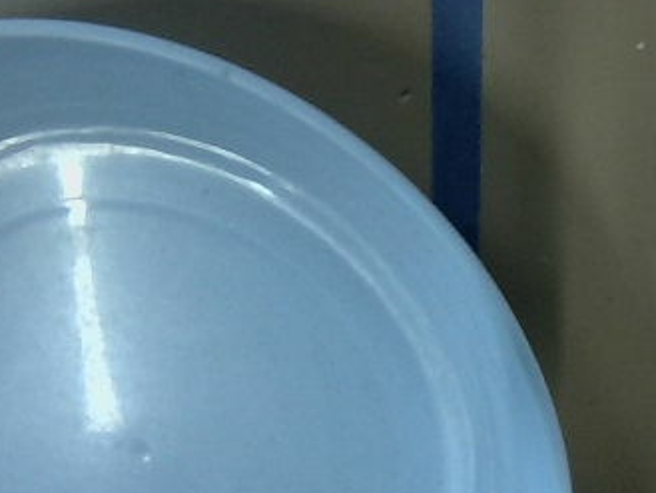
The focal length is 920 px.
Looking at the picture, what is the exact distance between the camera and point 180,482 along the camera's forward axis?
22.2cm

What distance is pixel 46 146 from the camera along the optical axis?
201mm

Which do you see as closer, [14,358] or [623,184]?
[623,184]

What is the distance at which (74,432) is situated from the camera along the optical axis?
0.225 meters

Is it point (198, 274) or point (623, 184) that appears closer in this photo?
point (623, 184)

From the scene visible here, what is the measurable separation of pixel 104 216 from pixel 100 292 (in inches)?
0.70

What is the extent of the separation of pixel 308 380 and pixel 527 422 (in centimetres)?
5.2

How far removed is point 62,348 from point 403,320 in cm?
8.0

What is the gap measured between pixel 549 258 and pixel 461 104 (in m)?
0.036

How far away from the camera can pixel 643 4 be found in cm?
16.3

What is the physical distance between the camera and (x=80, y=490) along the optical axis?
230mm

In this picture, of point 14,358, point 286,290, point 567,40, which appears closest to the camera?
point 567,40

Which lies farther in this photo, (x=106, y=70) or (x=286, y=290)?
(x=286, y=290)

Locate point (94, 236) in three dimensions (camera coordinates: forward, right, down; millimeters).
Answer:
(207, -49, -2)

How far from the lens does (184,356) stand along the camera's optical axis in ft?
0.692

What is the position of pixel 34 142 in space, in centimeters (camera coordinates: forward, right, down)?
(20.1, -6.0, -2.1)

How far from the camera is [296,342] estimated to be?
0.663 ft

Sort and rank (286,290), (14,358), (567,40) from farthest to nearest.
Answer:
(14,358)
(286,290)
(567,40)

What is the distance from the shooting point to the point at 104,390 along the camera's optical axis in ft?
0.720

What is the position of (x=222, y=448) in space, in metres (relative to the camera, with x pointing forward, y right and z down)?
(0.216, -0.024, 0.046)

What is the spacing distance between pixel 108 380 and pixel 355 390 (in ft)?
0.188

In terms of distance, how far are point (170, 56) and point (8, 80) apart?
1.57 inches

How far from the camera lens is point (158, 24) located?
191 millimetres
